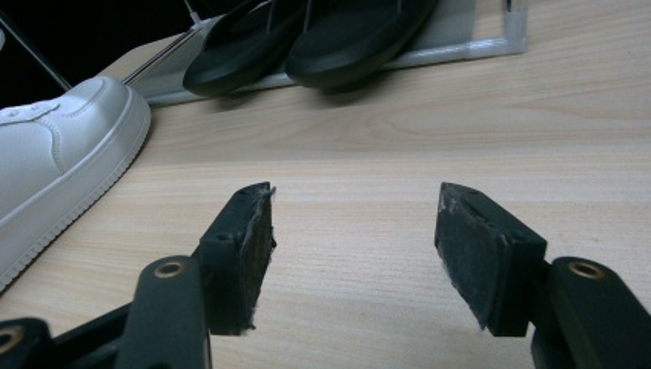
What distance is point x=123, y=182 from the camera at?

28 centimeters

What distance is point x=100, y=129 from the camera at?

28 centimeters

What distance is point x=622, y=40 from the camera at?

19 centimeters

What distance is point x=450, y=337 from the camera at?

11 centimeters

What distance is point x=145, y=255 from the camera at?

20 centimeters

